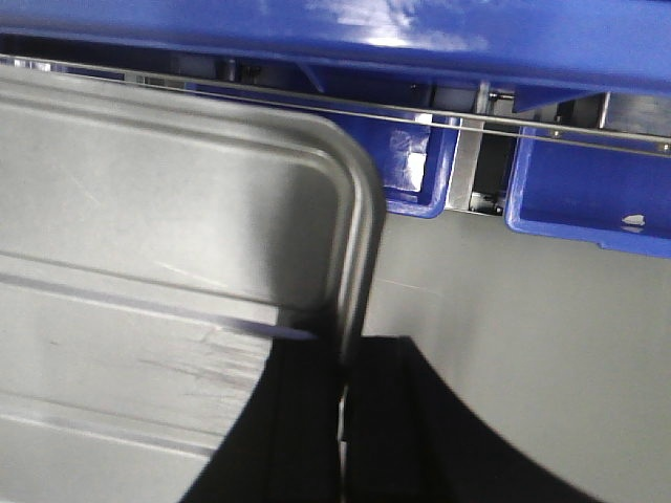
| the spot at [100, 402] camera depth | 17 cm |
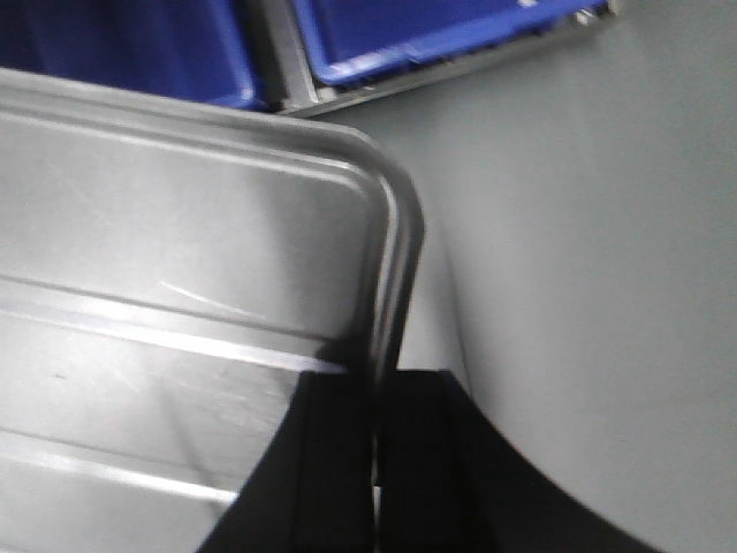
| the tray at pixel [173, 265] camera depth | 12 cm |
